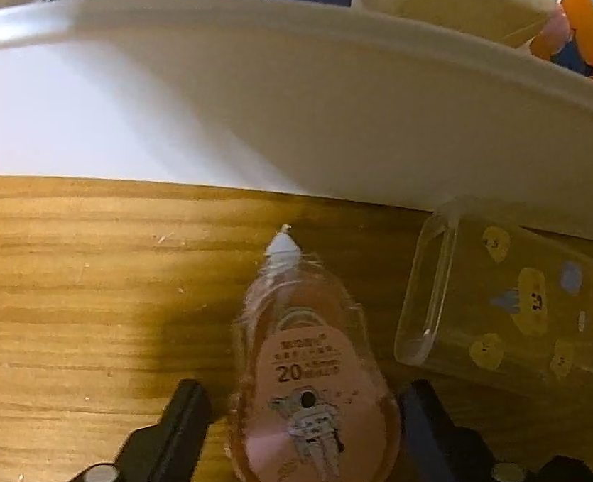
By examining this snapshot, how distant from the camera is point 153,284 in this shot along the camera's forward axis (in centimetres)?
12.6

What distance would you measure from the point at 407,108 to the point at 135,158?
0.072 metres

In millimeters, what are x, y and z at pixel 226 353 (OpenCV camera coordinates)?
(-21, 33, 124)

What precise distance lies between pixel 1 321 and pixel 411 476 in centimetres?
14.3

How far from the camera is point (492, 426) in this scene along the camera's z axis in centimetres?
12.5

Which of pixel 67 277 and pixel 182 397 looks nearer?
pixel 182 397

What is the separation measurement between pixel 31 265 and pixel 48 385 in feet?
0.129

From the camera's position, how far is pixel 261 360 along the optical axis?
107 millimetres

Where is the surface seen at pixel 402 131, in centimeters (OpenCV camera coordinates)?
(2.1, -2.2, 8.3)

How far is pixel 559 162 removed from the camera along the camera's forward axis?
83 millimetres

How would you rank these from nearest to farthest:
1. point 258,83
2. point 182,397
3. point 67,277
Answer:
point 258,83 → point 182,397 → point 67,277

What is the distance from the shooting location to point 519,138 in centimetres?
7.7

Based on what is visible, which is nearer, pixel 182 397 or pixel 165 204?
pixel 182 397

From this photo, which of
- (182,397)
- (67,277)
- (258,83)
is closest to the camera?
(258,83)

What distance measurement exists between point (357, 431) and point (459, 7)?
0.116 metres

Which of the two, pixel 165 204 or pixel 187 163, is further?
pixel 165 204

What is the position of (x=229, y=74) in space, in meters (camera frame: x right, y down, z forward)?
(-0.011, -0.028, 0.068)

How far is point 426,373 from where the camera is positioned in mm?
127

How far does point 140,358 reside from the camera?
0.121 m

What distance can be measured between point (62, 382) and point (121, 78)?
0.096 m

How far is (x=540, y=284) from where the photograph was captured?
10.9 cm

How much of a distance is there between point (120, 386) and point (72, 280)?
0.120ft

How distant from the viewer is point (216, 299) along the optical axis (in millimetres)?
127
